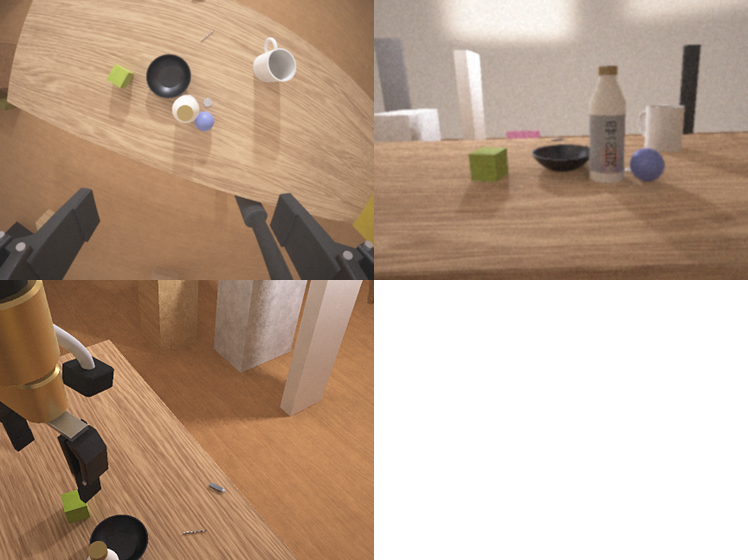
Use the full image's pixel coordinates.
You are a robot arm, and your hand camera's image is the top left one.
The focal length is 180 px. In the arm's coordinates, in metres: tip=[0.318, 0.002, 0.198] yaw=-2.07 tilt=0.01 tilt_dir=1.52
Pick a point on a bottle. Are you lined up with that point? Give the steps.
Bottle: at (185, 109)
Spot straight below the gripper: (188, 120)
Error right in the image ~ -0.006 m
Error up in the image ~ 0.028 m
Image right, in the arm's axes = (cos(yaw), sin(yaw)) = (cos(-2.07), sin(-2.07)) = (-0.479, -0.878)
Image up, in the arm's axes = (-sin(yaw), cos(yaw)) = (0.878, -0.479)
Move = error right * image right + error up * image up = -0.006 * (-0.479, -0.878) + 0.028 * (0.878, -0.479) = (0.027, -0.008) m
Target = tip + move = (0.318, 0.002) + (0.027, -0.008) = (0.345, -0.006) m
Distance to move = sqrt(0.027**2 + (-0.008)**2) = 0.028 m
Lined up (within 0.02 m)? 0.028 >= 0.02, so no
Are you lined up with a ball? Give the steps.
Ball: at (204, 121)
Spot straight below the gripper: (188, 120)
Error right in the image ~ 0.040 m
Error up in the image ~ -0.016 m
Image right, in the arm's axes = (cos(yaw), sin(yaw)) = (cos(-2.07), sin(-2.07)) = (-0.479, -0.878)
Image up, in the arm's axes = (-sin(yaw), cos(yaw)) = (0.878, -0.479)
Move = error right * image right + error up * image up = 0.040 * (-0.479, -0.878) + (-0.016) * (0.878, -0.479) = (-0.033, -0.027) m
Target = tip + move = (0.318, 0.002) + (-0.033, -0.027) = (0.285, -0.025) m
Distance to move = sqrt((-0.033)**2 + (-0.027)**2) = 0.043 m
Lined up (within 0.02 m)? 0.043 >= 0.02, so no
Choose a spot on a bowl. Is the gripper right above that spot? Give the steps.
Bowl: at (168, 76)
Spot straight below the gripper: (188, 120)
Error right in the image ~ -0.059 m
Error up in the image ~ 0.100 m
Image right, in the arm's axes = (cos(yaw), sin(yaw)) = (cos(-2.07), sin(-2.07)) = (-0.479, -0.878)
Image up, in the arm's axes = (-sin(yaw), cos(yaw)) = (0.878, -0.479)
Move = error right * image right + error up * image up = -0.059 * (-0.479, -0.878) + 0.100 * (0.878, -0.479) = (0.116, 0.004) m
Target = tip + move = (0.318, 0.002) + (0.116, 0.004) = (0.434, 0.006) m
Distance to move = sqrt(0.116**2 + 0.004**2) = 0.116 m
Lined up (within 0.02 m)? 0.116 >= 0.02, so no
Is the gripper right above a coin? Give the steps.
Coin: at (207, 102)
Spot straight below the gripper: (188, 120)
Error right in the image ~ 0.051 m
Error up in the image ~ 0.030 m
Image right, in the arm's axes = (cos(yaw), sin(yaw)) = (cos(-2.07), sin(-2.07)) = (-0.479, -0.878)
Image up, in the arm's axes = (-sin(yaw), cos(yaw)) = (0.878, -0.479)
Move = error right * image right + error up * image up = 0.051 * (-0.479, -0.878) + 0.030 * (0.878, -0.479) = (0.002, -0.059) m
Target = tip + move = (0.318, 0.002) + (0.002, -0.059) = (0.320, -0.057) m
Distance to move = sqrt(0.002**2 + (-0.059)**2) = 0.059 m
Lined up (within 0.02 m)? 0.059 >= 0.02, so no
